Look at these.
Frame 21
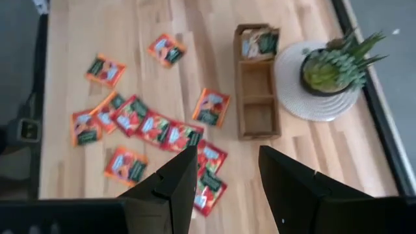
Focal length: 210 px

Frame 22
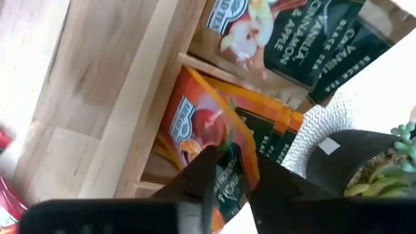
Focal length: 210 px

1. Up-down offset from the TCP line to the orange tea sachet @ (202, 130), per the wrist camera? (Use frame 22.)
up: 1.4 centimetres
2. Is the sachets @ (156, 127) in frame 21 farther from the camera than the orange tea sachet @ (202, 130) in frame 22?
yes
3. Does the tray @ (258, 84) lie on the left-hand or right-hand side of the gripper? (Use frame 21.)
right
